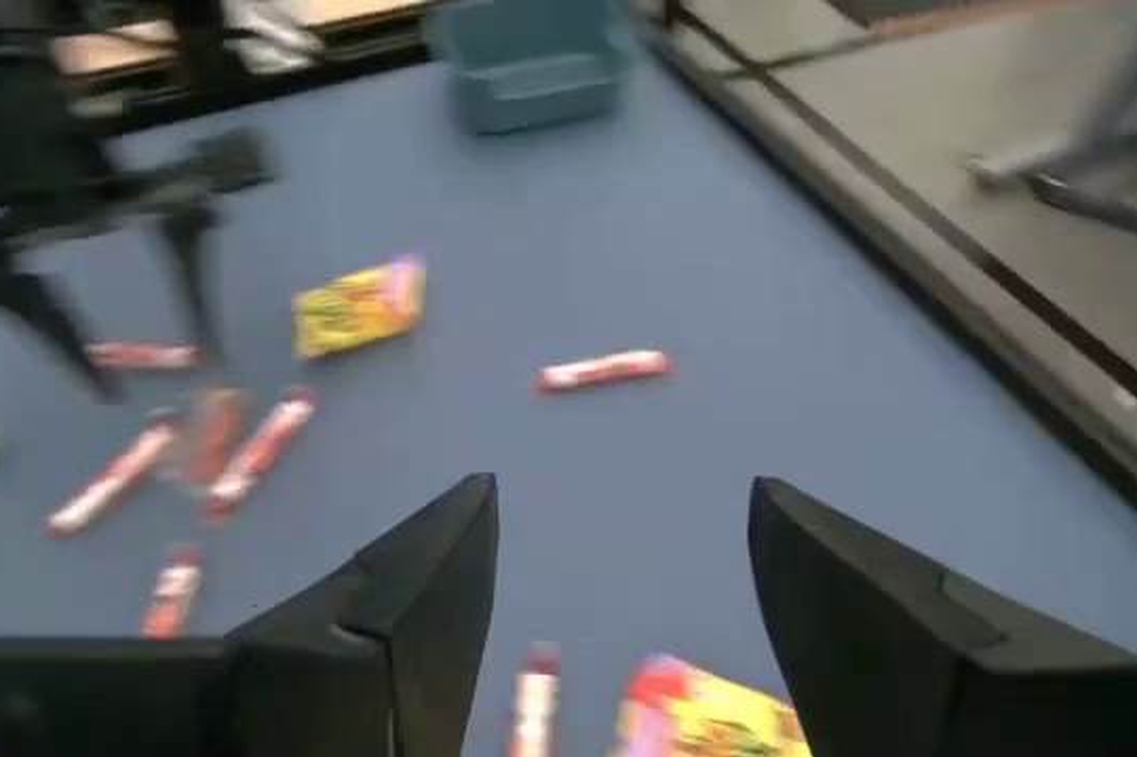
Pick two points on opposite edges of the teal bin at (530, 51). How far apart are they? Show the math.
True size ≈ 14.4 cm
Opposite edges: (450, 66), (623, 66)
Apparent size = 623 - 450 = 173 px
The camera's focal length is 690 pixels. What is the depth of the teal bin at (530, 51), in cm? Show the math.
Distance = focal length · true size / apparent size = 690 · 14.4 / 173 = 57.4 cm
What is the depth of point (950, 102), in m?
2.136
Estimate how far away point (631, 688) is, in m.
0.300
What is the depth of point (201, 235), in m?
0.321
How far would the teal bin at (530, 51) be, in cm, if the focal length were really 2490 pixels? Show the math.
Distance = focal length · true size / apparent size = 2490 · 14.4 / 173 = 207.3 cm
